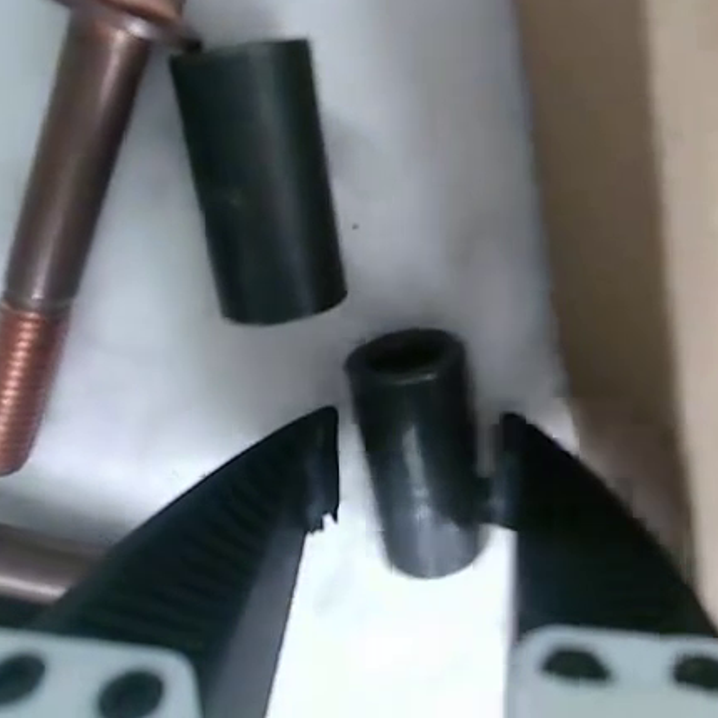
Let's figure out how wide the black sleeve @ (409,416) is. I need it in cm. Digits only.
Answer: 1.7
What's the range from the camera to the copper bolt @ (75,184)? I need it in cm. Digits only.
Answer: 9.5
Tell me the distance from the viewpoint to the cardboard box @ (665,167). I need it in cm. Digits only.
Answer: 7.9
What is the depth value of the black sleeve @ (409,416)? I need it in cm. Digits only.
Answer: 11.2
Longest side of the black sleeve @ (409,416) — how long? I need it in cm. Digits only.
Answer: 4.0
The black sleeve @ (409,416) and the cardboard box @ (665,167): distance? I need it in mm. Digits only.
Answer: 51
